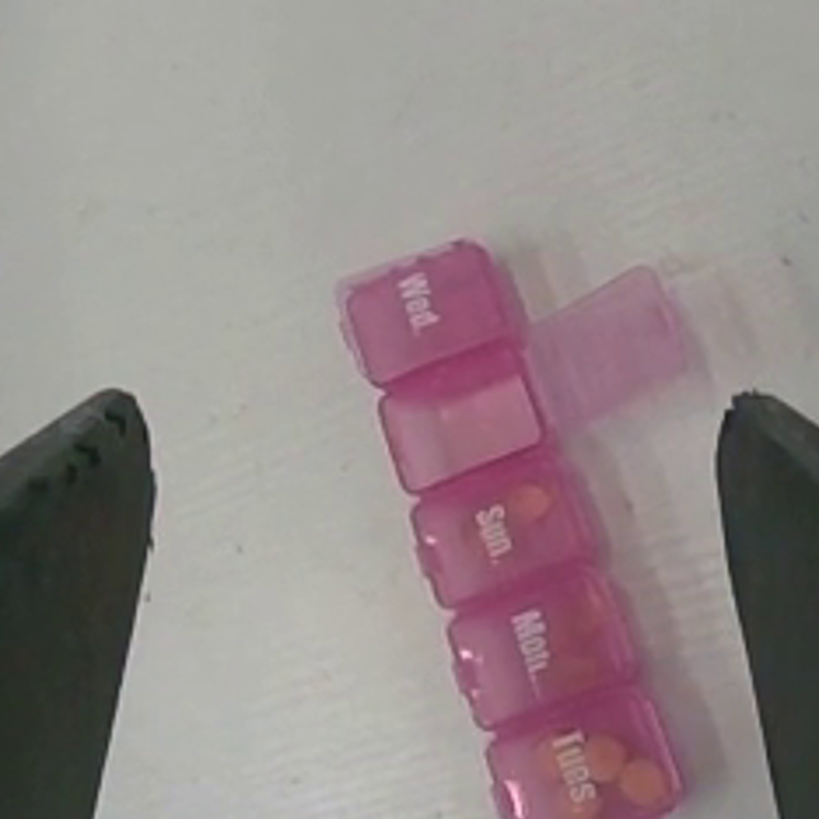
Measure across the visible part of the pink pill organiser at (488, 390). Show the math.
True span ≈ 13.4 cm
Opposite edges: (491, 256), (669, 809)
Span in the image = sqrt((669 - 491)^2 + (809 - 256)^2) = 581 px
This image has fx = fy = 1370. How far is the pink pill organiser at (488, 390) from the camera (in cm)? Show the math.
Depth = focal length * true span / span in the image = 1370 * 13.4 / 581 = 31.6 cm
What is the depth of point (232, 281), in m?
0.385
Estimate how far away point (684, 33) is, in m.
0.366
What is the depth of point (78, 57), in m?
0.425
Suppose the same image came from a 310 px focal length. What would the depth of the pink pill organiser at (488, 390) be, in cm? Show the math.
Depth = focal length * true span / span in the image = 310 * 13.4 / 581 = 7.1 cm
